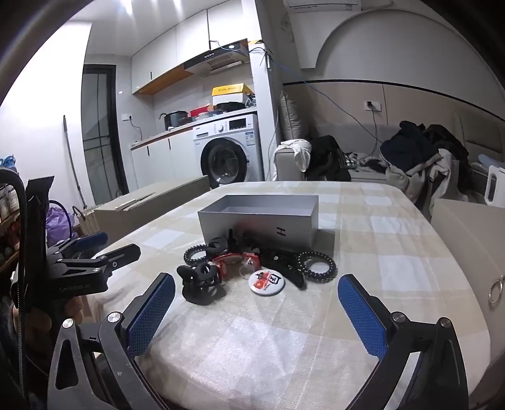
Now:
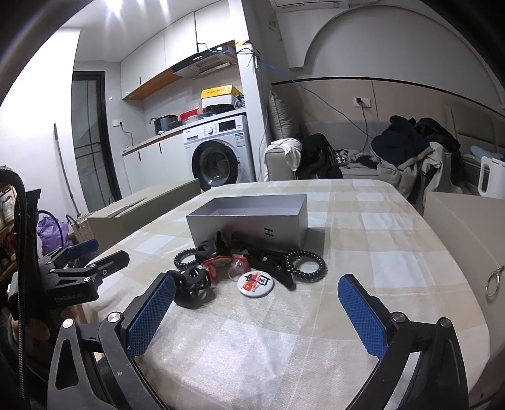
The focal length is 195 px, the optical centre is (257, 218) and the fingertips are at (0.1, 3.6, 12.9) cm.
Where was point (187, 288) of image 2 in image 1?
[197, 284]
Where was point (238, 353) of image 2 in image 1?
[248, 350]
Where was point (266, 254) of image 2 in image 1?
[277, 253]
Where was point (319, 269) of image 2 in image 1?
[329, 270]
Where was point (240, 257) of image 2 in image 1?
[251, 255]
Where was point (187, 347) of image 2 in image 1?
[196, 343]
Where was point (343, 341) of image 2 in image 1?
[351, 341]
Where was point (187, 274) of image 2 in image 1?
[198, 270]
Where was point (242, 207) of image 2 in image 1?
[253, 205]
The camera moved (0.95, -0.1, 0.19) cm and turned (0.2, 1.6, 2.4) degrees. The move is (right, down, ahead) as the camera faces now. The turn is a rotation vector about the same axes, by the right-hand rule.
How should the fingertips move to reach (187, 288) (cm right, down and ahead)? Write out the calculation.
Same point in image 1: (197, 284)
Lens distortion: small
With the camera's turn undone = (197, 284) rotated by (-0.2, -1.6, -2.4) degrees = (194, 288)
Disparity in x = 194 - 187 = 7 px, too small to triangulate
Depth ≈ 20.1 cm
Right of the camera ≈ -8.0 cm
Down from the camera ≈ 7.9 cm
Offset = (right, down, depth) - fingertips = (-8.0, 7.9, 20.1) - (0.1, 3.6, 12.9) = (-8.1, 4.3, 7.2) cm
Between the fingers? no
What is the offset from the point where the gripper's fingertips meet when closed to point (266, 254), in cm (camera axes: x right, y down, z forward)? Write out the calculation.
Same point in image 1: (277, 253)
Lens distortion: small
With the camera's turn undone = (277, 253) rotated by (-0.2, -1.6, -2.4) degrees = (273, 253)
Disparity in x = 273 - 266 = 7 px, too small to triangulate
Depth ≈ 25.8 cm
Right of the camera = (x - centre x) * depth / focal length = (266 - 257) * 25.8 / 195 = 1.2 cm
Down from the camera = (y - centre y) * depth / focal length = (254 - 218) * 25.8 / 195 = 4.8 cm
Offset = (right, down, depth) - fingertips = (1.2, 4.8, 25.8) - (0.1, 3.6, 12.9) = (1.1, 1.2, 12.9) cm
Between the fingers? no
